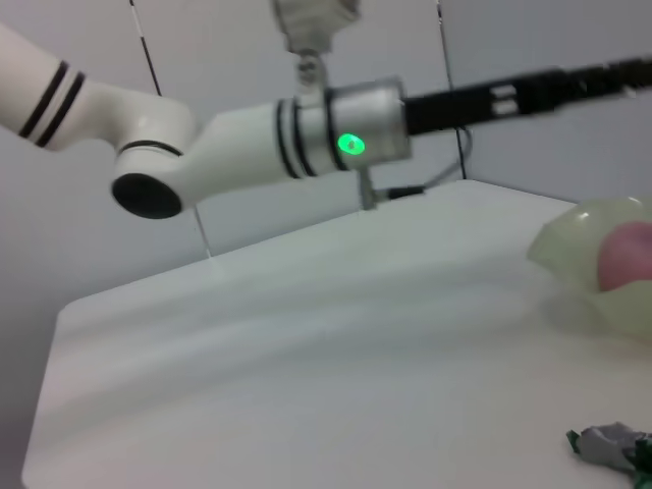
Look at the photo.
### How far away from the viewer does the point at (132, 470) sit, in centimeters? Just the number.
41.2

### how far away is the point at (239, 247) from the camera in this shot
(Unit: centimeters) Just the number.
85.3

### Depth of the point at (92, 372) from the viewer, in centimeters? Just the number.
57.4

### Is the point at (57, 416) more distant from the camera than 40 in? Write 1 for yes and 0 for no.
0

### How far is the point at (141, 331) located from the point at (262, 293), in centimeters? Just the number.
13.0

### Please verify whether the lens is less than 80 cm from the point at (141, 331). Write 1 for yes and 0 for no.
1

